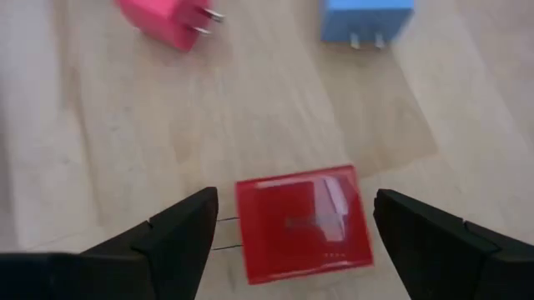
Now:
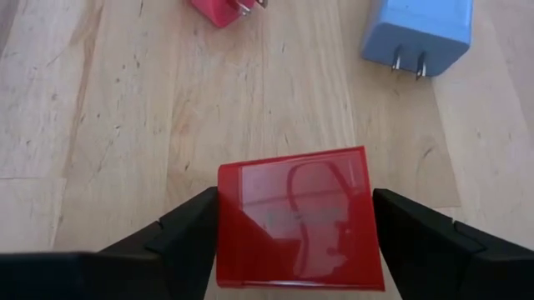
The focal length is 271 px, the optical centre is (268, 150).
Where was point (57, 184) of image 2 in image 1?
[98, 233]
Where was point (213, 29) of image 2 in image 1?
[181, 55]
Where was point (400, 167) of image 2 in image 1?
[380, 132]
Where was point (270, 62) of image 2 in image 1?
[242, 70]
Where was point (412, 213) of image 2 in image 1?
on the gripper
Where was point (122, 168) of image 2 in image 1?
[146, 204]
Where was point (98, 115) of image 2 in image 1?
[110, 165]
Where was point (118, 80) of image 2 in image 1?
[114, 128]
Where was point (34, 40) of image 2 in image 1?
[28, 114]
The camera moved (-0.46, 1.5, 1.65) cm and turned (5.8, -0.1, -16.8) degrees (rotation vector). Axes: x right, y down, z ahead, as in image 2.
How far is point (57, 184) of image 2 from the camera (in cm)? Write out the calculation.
In image 1: (98, 233)
Lens distortion: small
With the camera's turn undone = (98, 233) rotated by (-5.8, 0.1, 16.8) degrees = (73, 209)
Disparity in y = 209 − 184 = 25 px
Pixels from centre = 209 − 150 = 59 px
Depth = (focal length × move down − pixels from centre × move ahead) ÷ disparity = (271 × 1.5 − 59 × 1.65) ÷ 25 = (406.5 − 97.35) ÷ 25 = 309.15 ÷ 25 = 12.4 cm
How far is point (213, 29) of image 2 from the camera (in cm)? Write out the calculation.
In image 1: (181, 55)
Lens distortion: small
With the camera's turn undone = (181, 55) rotated by (-5.8, 0.1, 16.8) degrees = (211, 64)
Disparity in y = 64 − 29 = 35 px
Pixels from centre = 64 − 150 = -86 px
Depth = (focal length × move down − pixels from centre × move ahead) ÷ disparity = (271 × 1.5 − (-86) × 1.65) ÷ 35 = (406.5 − (-141.9)) ÷ 35 = 548.4 ÷ 35 = 15.7 cm
